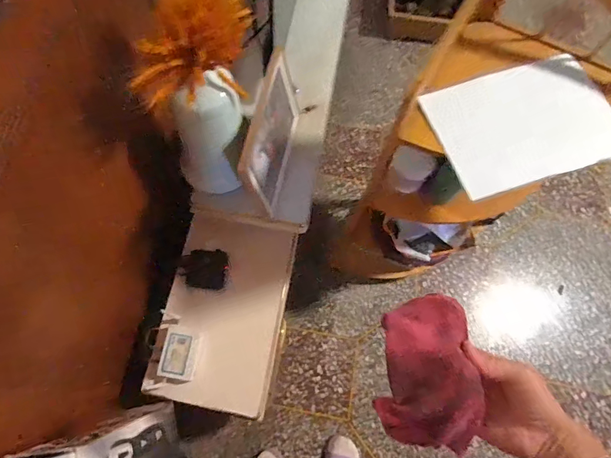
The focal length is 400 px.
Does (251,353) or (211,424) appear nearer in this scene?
(251,353)

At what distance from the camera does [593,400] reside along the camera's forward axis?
1453 mm

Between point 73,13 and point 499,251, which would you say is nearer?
point 73,13

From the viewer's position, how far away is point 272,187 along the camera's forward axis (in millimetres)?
1078

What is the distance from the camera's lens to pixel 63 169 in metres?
0.93

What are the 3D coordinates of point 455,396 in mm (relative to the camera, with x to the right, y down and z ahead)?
(138, 157, 394)

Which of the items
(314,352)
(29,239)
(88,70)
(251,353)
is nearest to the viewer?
(29,239)

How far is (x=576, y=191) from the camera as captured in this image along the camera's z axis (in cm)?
179.4

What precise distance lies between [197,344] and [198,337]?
0.062 feet

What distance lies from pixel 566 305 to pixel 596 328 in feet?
0.37

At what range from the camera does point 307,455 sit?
1278 mm

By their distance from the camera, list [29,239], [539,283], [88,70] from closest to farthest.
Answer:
[29,239]
[88,70]
[539,283]

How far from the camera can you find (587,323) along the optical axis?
5.048 ft

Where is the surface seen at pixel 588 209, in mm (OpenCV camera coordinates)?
(1128, -76, 1750)

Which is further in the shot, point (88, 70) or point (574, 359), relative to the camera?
point (574, 359)

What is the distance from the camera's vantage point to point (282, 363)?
1.39 m

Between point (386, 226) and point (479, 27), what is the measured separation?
0.49 meters

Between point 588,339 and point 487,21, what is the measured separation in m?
1.23

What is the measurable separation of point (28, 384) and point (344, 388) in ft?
3.09

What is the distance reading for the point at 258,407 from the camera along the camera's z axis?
3.499ft

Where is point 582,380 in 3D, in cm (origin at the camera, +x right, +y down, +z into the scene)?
(93.1, 51.6, 147.2)

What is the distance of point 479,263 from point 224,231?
99.5 centimetres

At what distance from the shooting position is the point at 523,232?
168.0 cm
